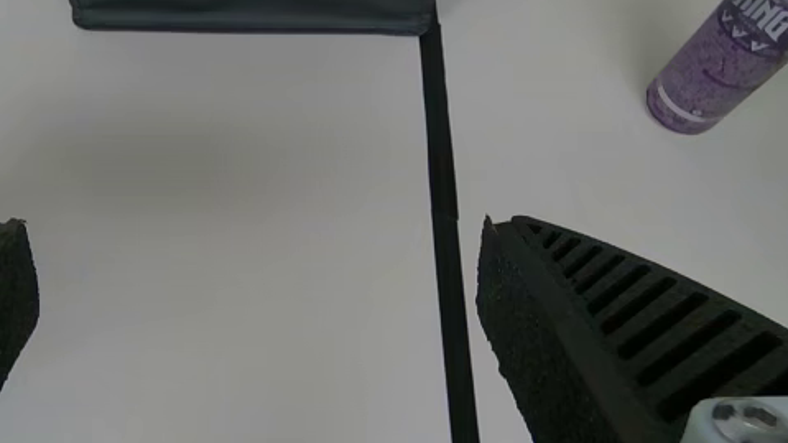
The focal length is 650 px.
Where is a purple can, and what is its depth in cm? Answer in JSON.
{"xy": [775, 10], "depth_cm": 38.2}
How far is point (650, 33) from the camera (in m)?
0.55
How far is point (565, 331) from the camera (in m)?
0.08
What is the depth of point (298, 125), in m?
0.50
